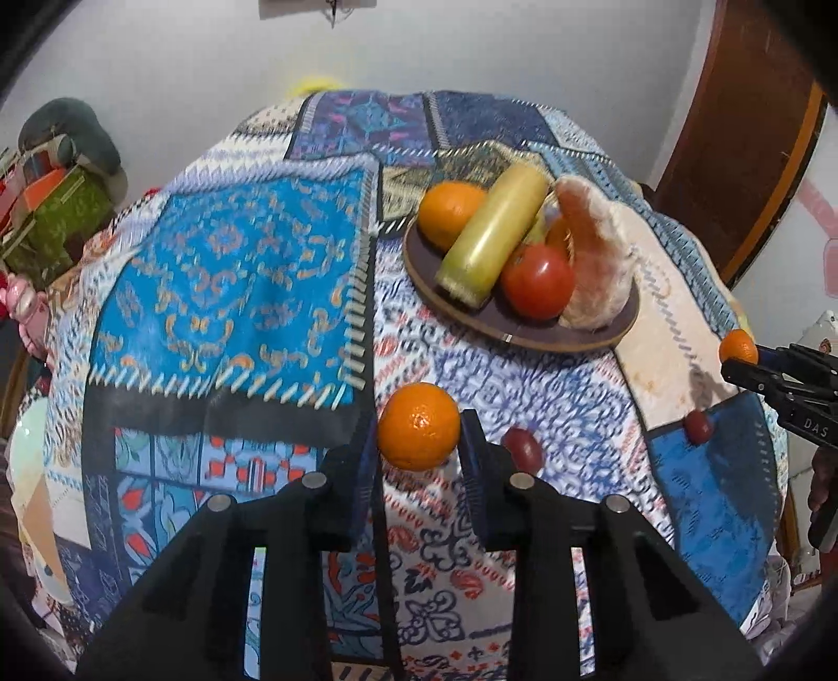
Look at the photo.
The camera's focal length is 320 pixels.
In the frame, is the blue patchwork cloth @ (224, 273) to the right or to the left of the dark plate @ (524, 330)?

left

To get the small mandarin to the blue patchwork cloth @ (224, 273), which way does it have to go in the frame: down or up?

up

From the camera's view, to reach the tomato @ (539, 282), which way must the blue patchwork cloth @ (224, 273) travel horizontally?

right

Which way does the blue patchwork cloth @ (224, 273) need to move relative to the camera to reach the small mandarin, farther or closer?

closer

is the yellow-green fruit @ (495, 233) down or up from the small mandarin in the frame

up

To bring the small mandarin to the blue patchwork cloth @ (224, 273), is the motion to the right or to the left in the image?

left

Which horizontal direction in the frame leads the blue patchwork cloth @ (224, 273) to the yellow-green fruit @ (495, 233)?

right

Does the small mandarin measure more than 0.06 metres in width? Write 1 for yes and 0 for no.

0

